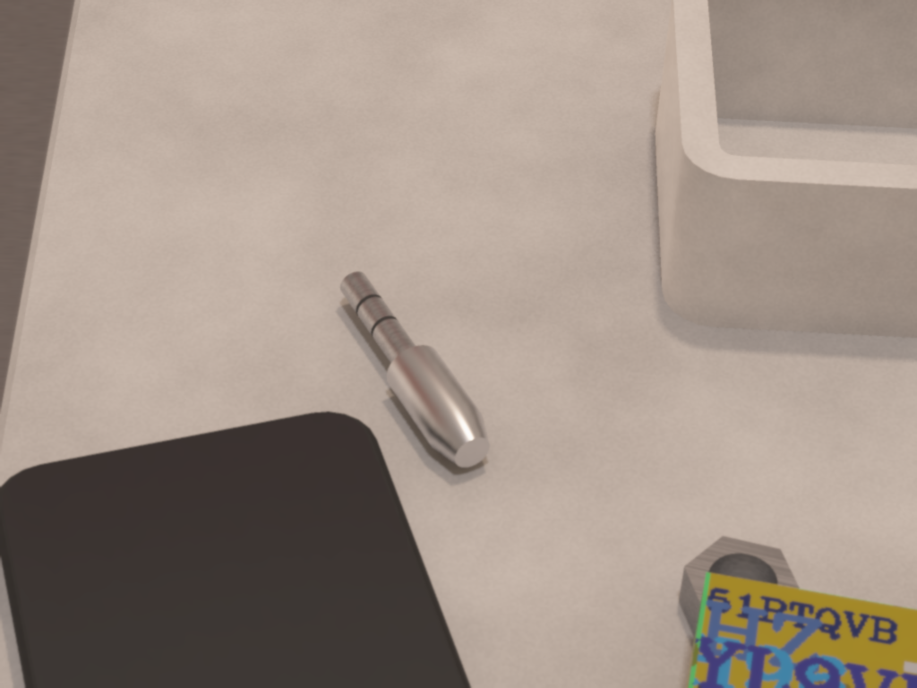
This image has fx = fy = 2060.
which is deeper the spot at <818, 658> or the spot at <235, 461>
A) the spot at <818, 658> B) the spot at <235, 461>
=> B) the spot at <235, 461>
In the actual world, the plug at <421, 380> is how far from the spot at <499, 640>?
A) 3.0cm B) 6.0cm
=> B) 6.0cm
Give me the range from the camera to the plug at <421, 380>.
A) 41.6cm B) 27.2cm C) 97.6cm D) 63.7cm
=> A) 41.6cm
